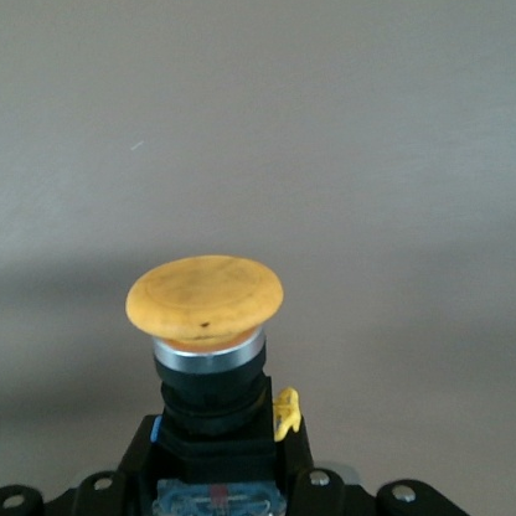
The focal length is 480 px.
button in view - yes
